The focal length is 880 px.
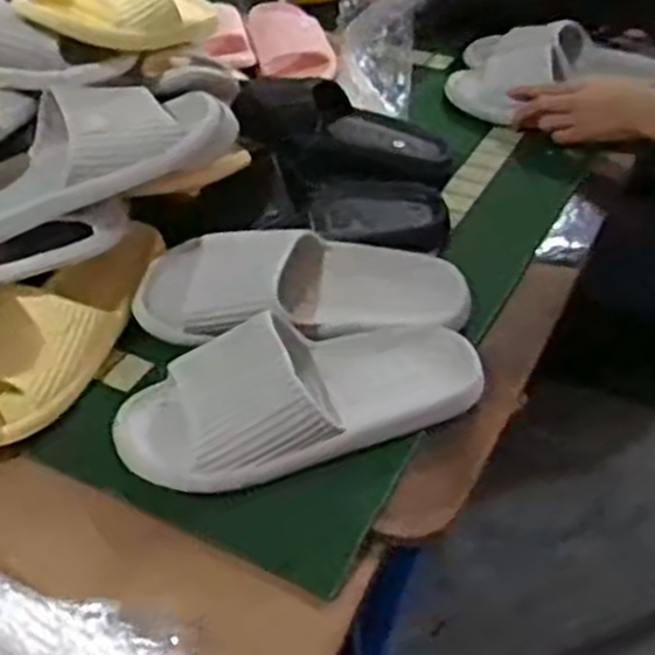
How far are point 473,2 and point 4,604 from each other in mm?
1207

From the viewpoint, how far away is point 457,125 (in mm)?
1145

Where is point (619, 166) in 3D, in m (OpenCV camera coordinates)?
(0.350, -0.194, 1.051)

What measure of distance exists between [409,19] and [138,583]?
1.058 metres

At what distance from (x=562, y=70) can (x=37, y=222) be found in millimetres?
733

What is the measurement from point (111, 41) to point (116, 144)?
0.103 metres

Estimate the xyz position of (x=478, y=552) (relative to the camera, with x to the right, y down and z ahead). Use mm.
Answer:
(261, 391, 1532)

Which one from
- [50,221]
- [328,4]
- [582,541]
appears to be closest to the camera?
[50,221]

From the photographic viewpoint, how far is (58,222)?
74.5 cm

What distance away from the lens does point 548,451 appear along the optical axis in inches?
64.26

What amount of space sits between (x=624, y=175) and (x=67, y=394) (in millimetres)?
705

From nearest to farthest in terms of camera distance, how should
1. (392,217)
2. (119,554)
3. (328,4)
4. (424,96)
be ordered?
(119,554) → (392,217) → (424,96) → (328,4)

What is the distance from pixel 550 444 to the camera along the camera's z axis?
5.372 feet

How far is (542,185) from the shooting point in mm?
1098

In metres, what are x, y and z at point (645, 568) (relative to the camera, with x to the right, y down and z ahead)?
(0.529, 0.400, 1.473)

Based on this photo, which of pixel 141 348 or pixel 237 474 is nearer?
pixel 237 474

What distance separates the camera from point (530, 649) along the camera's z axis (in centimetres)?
147.7

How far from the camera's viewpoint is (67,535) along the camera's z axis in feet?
2.147

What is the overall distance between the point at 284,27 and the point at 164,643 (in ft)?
3.004

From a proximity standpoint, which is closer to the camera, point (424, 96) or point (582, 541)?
point (424, 96)

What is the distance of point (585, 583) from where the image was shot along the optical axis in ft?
4.922

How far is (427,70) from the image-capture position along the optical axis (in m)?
1.230

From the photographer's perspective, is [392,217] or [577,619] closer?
[392,217]
